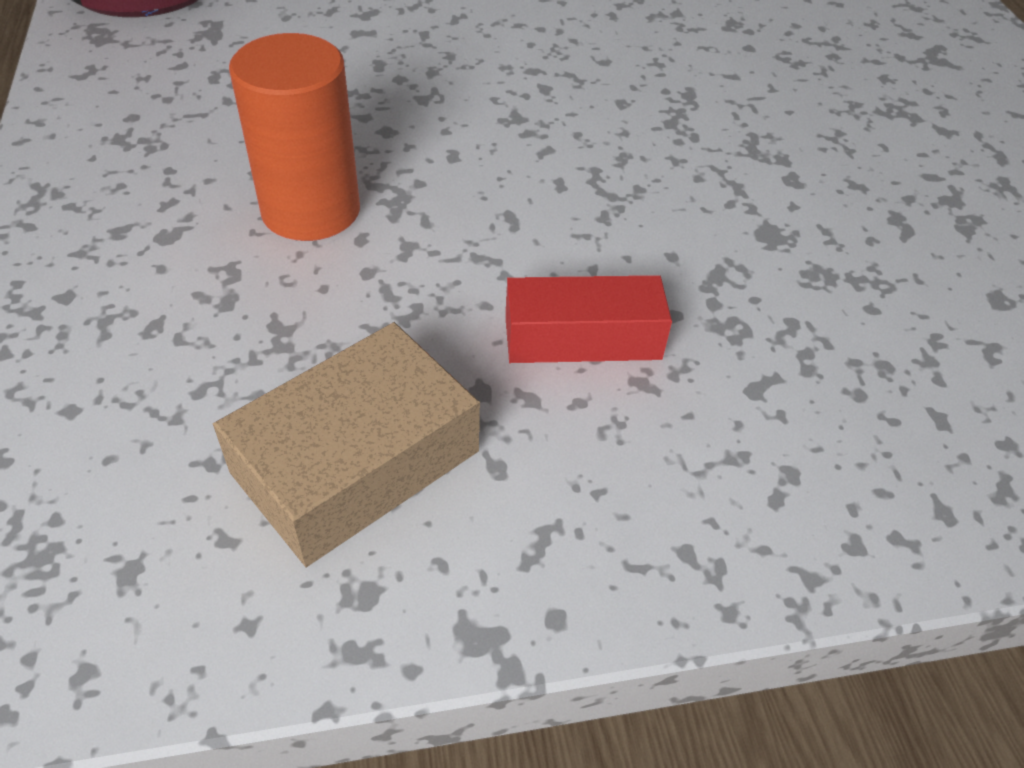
<question>Okay, how far behind the box at column 349, row 440 does the spot at pixel column 275, row 112 sit?
(a) 16 mm
(b) 83 mm
(c) 28 mm
(d) 48 mm</question>
<answer>d</answer>
<question>In terms of depth, which comes first from the camera: the spot at pixel column 509, row 579 or the cylinder at column 297, row 134?
(a) the cylinder at column 297, row 134
(b) the spot at pixel column 509, row 579</question>
<answer>b</answer>
<question>Find the distance between the box at column 349, row 440 and the block at column 586, row 318.
(a) 90 mm
(b) 62 mm
(c) 131 mm
(d) 191 mm</question>
<answer>a</answer>
<question>Next, the distance between the cylinder at column 297, row 134 and the spot at pixel column 509, row 579.
(a) 18 mm
(b) 166 mm
(c) 38 mm
(d) 79 mm</question>
<answer>b</answer>
<question>Which of the spot at pixel column 323, row 502 and the spot at pixel column 302, row 103 is the camera farther from?
(a) the spot at pixel column 323, row 502
(b) the spot at pixel column 302, row 103</question>
<answer>b</answer>
<question>Estimate the distance from the camera to the spot at pixel column 346, row 411.
(a) 30 mm
(b) 260 mm
(c) 61 mm
(d) 126 mm</question>
<answer>b</answer>
<question>What's the camera depth reading for the spot at pixel column 292, row 513?
(a) 238 mm
(b) 393 mm</question>
<answer>a</answer>
